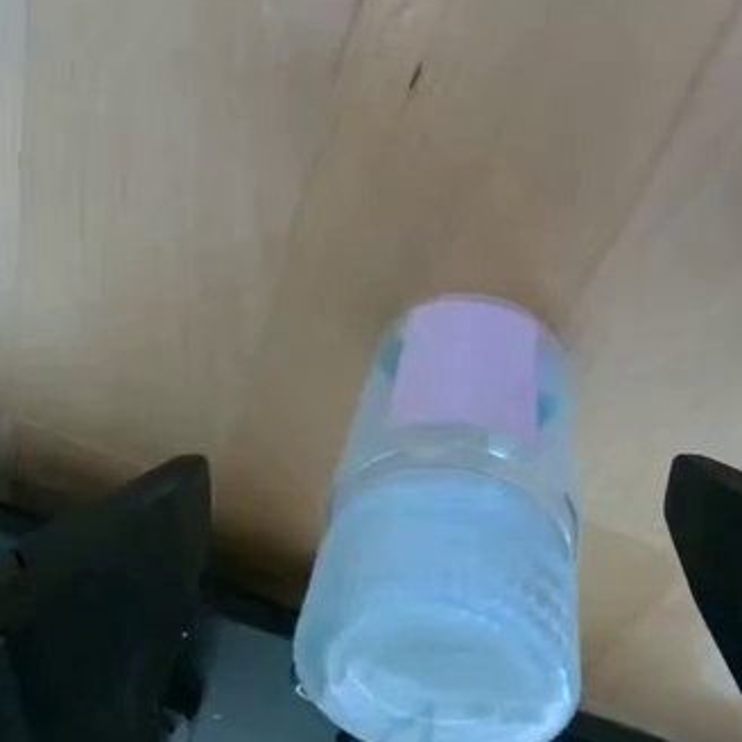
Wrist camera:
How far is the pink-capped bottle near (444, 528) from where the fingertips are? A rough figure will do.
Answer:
Around 1 in
